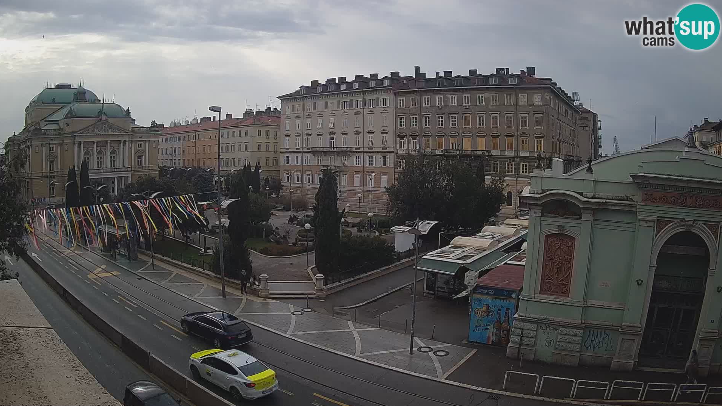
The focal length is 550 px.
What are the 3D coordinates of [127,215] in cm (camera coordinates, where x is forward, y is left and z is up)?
(4450, 1895, -101)

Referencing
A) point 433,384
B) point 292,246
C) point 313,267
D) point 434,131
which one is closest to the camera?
point 433,384

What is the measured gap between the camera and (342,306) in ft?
100

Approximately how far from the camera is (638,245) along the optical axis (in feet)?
68.0

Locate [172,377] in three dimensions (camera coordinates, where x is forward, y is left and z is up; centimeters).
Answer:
(1863, 643, -595)

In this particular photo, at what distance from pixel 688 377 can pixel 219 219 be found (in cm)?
2309

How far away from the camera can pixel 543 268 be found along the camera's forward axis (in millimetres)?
21986

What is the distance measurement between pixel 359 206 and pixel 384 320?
46.2 metres

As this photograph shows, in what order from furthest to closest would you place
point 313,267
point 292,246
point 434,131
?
point 434,131
point 292,246
point 313,267

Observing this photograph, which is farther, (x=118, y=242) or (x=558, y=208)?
(x=118, y=242)

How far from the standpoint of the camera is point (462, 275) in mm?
31614

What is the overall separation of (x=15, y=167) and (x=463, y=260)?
22571mm

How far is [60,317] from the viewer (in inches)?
1094

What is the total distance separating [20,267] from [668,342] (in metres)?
43.8

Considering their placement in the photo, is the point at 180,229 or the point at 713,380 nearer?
the point at 713,380

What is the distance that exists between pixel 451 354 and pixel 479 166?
120 ft

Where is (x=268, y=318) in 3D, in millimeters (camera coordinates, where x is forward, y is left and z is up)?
(28038, 4757, -5902)

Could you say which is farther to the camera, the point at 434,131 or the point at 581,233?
the point at 434,131

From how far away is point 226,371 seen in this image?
18600 mm

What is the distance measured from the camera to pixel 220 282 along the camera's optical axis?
3530cm

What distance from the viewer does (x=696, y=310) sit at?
21413mm

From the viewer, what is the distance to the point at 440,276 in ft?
105

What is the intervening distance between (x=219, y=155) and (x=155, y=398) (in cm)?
1942
